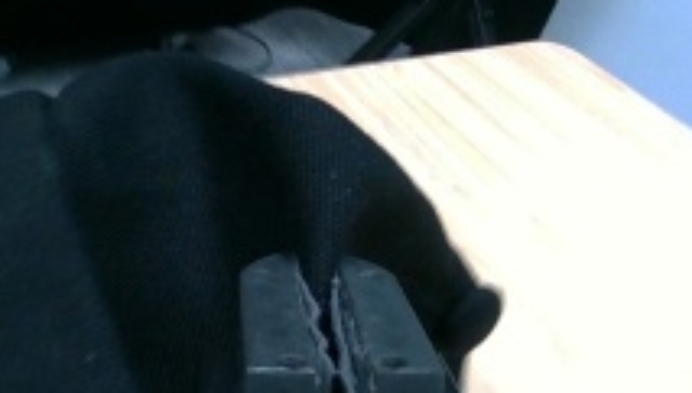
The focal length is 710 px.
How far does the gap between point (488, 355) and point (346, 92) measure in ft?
0.679

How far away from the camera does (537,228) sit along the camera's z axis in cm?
38.6

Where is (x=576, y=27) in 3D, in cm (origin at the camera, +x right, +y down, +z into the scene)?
(46.2, -34.0, 156.0)

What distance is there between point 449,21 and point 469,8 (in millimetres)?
40

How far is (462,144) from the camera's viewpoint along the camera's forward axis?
0.435 meters

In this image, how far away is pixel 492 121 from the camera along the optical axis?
18.24 inches

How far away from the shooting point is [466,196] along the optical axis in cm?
39.4

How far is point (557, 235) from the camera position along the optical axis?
0.385 m

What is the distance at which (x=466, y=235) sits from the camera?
367 millimetres

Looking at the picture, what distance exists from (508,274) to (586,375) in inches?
2.40

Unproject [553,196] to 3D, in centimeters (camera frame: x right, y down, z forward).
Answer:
(11.3, 0.1, 41.3)

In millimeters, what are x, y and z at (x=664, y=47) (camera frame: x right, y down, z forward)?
(581, -271, 1432)

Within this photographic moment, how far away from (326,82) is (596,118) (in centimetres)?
18.2

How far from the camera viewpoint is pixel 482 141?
44.2 centimetres

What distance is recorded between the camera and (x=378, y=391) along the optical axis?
79mm

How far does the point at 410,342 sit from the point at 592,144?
1.348 ft

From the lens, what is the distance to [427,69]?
0.500 meters
